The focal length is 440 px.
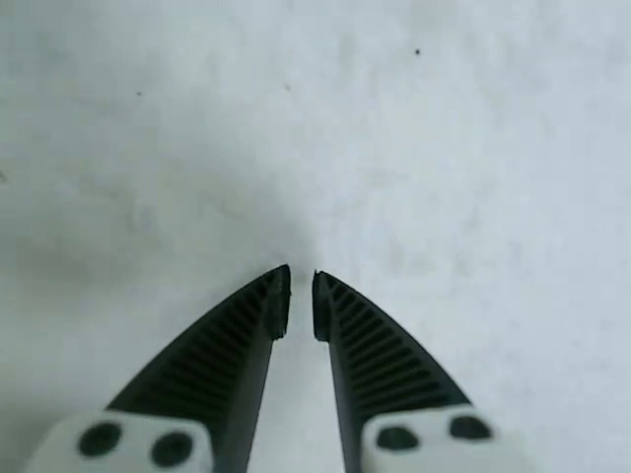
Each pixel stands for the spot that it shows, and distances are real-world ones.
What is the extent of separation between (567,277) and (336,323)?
0.317 feet

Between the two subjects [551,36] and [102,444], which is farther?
[551,36]

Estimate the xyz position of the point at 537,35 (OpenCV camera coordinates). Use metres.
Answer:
(0.062, -0.058, 0.129)

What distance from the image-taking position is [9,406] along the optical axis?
0.147 m

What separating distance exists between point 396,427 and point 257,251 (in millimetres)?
76

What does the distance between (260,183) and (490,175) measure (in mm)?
73

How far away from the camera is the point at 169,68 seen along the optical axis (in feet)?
0.399

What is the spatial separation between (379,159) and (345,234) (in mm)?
26

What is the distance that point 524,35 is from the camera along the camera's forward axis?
12.9 centimetres

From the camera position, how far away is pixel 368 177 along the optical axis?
13.8 cm

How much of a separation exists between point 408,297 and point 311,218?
45 millimetres

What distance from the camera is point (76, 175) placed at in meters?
0.128

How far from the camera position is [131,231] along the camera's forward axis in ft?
0.442

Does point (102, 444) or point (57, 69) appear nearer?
point (102, 444)

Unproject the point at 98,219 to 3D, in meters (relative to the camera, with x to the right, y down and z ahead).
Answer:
(-0.067, -0.005, 0.133)

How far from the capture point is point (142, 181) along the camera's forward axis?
13.0 cm

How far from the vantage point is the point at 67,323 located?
0.142 meters

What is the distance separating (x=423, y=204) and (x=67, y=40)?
0.111m

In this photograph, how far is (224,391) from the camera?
8.9 cm

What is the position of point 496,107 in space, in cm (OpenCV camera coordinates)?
(5.2, -3.9, 13.5)

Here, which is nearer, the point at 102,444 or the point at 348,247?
the point at 102,444
